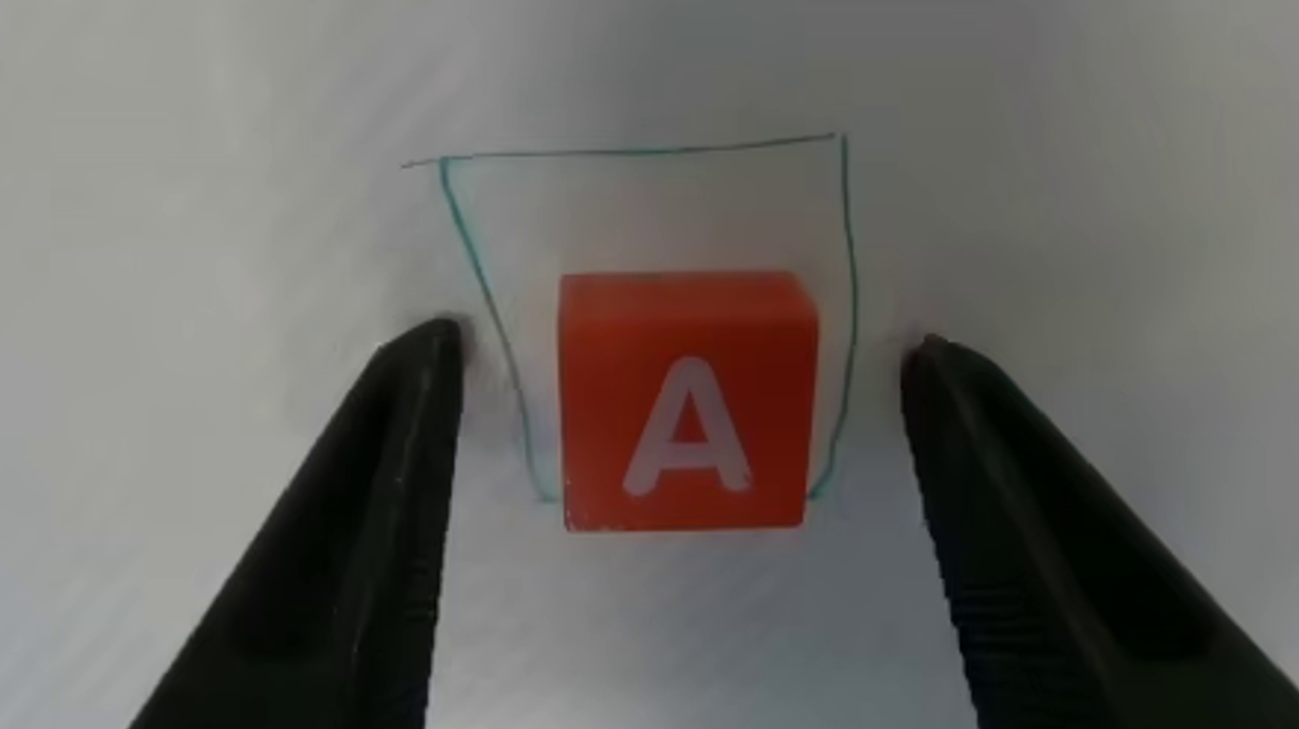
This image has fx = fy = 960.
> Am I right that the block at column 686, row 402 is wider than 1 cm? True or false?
True.
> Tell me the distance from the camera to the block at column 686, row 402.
10.9 cm.
